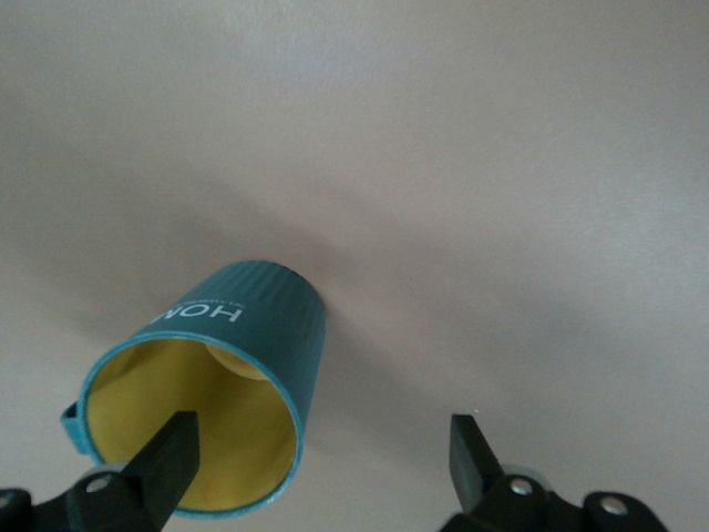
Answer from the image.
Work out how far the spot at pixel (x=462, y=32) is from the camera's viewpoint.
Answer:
Approximately 19.4cm
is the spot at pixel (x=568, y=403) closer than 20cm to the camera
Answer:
No
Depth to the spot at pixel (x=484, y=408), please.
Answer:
Approximately 25.3cm
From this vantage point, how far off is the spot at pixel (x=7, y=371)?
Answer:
Approximately 26.5cm
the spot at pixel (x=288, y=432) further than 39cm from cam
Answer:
No
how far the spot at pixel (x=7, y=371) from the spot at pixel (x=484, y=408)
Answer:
Approximately 29.5cm
